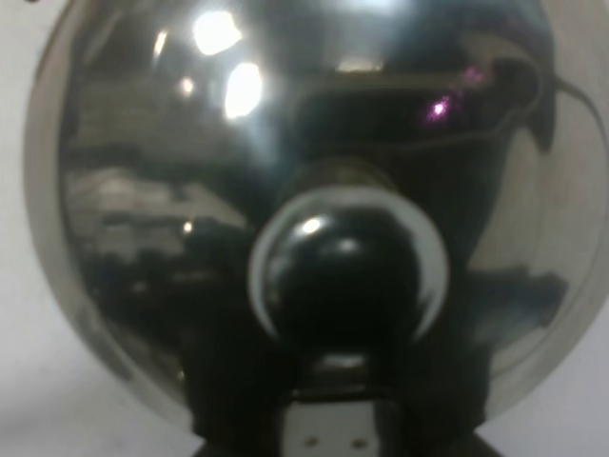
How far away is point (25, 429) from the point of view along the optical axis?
154 mm

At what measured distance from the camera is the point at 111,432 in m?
0.171

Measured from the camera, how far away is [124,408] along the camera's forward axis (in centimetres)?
17.3

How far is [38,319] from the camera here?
15.5 centimetres

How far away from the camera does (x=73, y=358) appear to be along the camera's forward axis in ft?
0.532

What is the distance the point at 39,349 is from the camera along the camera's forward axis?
15.6 cm

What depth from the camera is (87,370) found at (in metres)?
0.165

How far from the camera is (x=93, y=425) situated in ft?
0.548

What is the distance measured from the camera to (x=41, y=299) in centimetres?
15.5
